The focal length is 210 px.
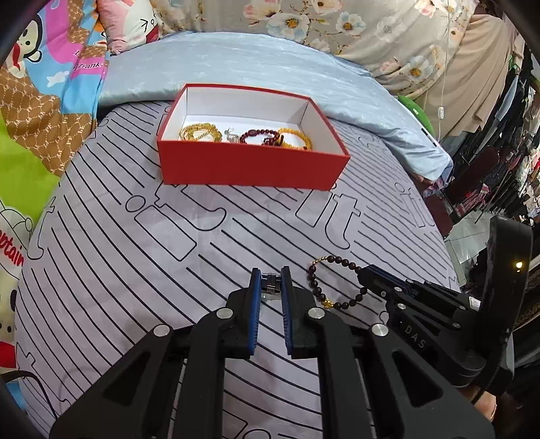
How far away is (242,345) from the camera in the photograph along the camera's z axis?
0.213ft

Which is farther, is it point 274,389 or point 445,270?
point 445,270

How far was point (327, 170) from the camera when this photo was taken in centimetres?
25.4

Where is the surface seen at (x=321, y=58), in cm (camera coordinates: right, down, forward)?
(26.6, -83.1, 81.5)

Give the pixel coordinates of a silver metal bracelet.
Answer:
[271,283]

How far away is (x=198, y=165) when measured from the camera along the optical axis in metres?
0.218

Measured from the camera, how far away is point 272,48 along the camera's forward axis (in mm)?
729

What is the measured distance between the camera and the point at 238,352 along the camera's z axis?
6.4cm

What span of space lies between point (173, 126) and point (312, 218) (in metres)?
0.226

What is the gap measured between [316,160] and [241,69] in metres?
0.404

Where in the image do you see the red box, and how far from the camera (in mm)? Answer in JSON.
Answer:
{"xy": [250, 165], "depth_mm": 231}

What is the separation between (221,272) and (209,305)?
0.115ft

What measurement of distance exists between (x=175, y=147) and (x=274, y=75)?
0.423 m

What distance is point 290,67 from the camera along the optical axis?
22.06 inches

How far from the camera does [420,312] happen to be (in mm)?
105

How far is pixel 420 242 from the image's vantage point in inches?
11.31

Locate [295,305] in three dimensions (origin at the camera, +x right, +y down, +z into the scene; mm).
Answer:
(11, 38, 85)

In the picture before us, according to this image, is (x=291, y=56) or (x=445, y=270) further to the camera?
(x=291, y=56)

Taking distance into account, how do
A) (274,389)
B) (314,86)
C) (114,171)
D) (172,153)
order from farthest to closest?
(314,86), (114,171), (172,153), (274,389)
